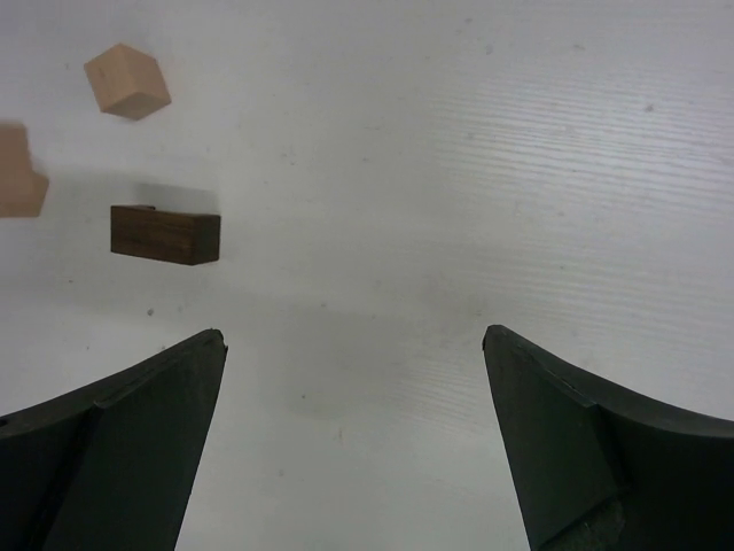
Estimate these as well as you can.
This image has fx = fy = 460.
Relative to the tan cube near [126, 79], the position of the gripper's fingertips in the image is lower.
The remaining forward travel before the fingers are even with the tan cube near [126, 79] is 171 mm.
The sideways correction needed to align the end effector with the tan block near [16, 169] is 237 mm to the left.
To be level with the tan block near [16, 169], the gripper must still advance 176 mm.
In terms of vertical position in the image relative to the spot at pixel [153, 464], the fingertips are further up.
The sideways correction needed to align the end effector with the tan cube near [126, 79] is 133 mm to the left.
